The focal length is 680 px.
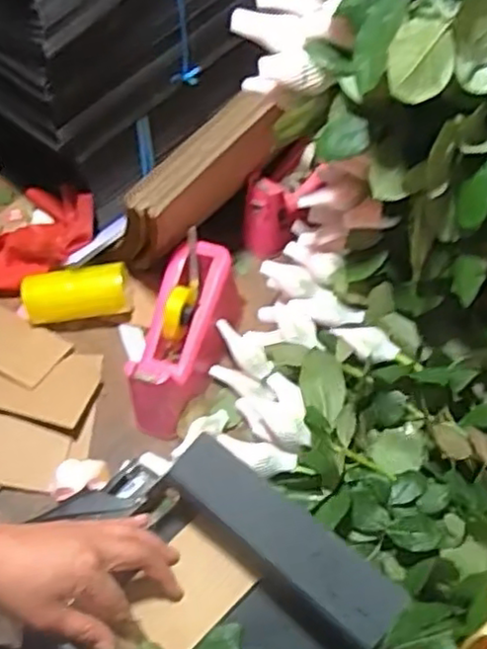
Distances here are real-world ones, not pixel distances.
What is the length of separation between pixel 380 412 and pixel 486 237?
18.3 centimetres

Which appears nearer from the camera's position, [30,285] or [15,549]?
[15,549]

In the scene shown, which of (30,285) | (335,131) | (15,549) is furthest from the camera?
(30,285)

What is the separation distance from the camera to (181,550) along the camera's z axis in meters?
0.57

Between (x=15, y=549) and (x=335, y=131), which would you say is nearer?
(x=15, y=549)

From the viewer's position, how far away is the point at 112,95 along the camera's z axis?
0.79 m

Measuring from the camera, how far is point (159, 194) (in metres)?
0.72

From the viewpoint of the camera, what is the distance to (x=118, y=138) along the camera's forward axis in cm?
87.9

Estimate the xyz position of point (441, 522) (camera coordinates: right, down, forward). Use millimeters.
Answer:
(179, 182, 599)

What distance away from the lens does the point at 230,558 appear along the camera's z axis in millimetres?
562

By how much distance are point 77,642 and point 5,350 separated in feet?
1.45

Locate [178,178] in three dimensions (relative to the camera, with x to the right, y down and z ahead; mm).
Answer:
(-67, -144, 721)

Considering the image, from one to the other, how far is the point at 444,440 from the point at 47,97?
526 millimetres

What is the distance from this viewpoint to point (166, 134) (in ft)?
2.95

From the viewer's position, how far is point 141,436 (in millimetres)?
784

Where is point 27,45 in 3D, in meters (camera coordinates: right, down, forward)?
(-0.214, -0.268, 0.710)

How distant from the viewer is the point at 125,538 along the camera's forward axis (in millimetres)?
531

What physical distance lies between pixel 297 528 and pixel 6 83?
0.60m

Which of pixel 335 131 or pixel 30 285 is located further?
pixel 30 285

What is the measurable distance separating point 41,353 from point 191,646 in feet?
1.43

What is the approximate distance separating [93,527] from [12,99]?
524 millimetres

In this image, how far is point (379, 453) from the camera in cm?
64.6

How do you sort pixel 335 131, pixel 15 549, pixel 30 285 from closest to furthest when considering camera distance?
pixel 15 549 → pixel 335 131 → pixel 30 285
